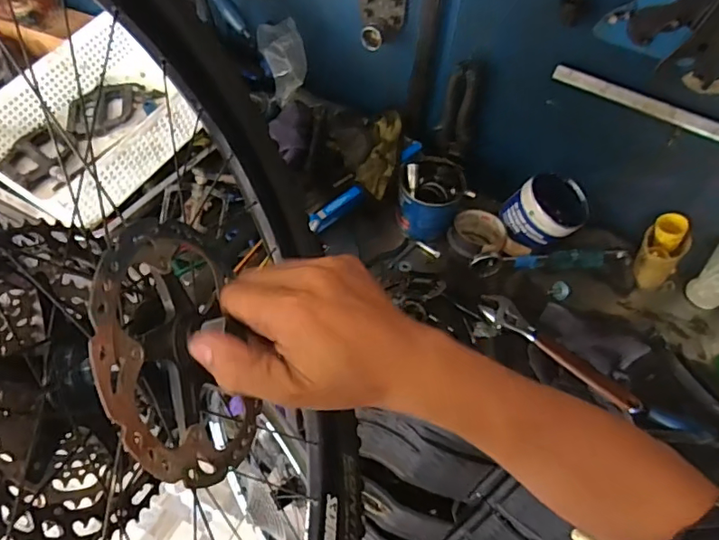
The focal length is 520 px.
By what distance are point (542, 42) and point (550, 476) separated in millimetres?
550

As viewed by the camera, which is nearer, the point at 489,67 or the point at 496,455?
the point at 496,455

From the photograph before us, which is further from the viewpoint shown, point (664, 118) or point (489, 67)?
point (489, 67)

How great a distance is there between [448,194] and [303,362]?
551mm

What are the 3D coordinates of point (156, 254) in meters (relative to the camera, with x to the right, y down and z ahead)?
(-0.117, -0.009, 0.297)

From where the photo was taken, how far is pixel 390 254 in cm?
84.4

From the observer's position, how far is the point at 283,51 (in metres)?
0.795

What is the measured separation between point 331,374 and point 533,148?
2.043 feet

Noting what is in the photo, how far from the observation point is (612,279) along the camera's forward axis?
0.810m

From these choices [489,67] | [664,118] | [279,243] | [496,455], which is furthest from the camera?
[489,67]

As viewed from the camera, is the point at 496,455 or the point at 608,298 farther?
the point at 608,298

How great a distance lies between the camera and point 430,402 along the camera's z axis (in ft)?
1.020

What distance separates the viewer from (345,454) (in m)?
0.577

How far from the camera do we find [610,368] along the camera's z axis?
0.668m

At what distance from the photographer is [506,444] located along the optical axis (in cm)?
32.3

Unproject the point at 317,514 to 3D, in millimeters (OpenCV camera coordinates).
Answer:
(-42, 248, 524)

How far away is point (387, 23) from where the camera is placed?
742 mm

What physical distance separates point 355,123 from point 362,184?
0.154 meters

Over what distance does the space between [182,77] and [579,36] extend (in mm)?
471

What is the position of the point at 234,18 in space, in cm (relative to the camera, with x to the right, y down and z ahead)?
(-18.4, -37.1, 76.6)

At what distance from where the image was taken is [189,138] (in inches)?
29.80

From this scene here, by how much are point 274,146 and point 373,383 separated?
38.1 centimetres

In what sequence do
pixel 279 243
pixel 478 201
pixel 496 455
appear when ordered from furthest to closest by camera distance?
1. pixel 478 201
2. pixel 279 243
3. pixel 496 455
